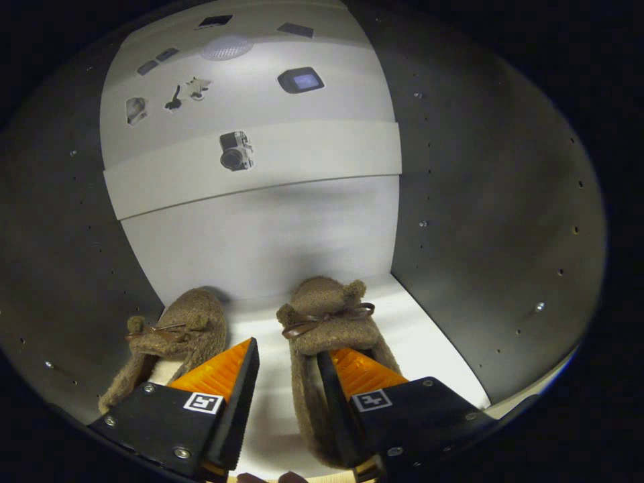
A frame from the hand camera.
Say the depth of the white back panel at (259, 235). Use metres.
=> Estimated at 0.23 metres.
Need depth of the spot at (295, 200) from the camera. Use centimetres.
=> It's 22 centimetres away.
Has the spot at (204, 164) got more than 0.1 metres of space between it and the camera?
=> Yes.
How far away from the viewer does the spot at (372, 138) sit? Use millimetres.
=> 207 millimetres, roughly.
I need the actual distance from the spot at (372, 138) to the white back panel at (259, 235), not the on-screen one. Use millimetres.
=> About 172 millimetres apart.
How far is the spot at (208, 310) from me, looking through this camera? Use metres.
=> 0.19 metres.
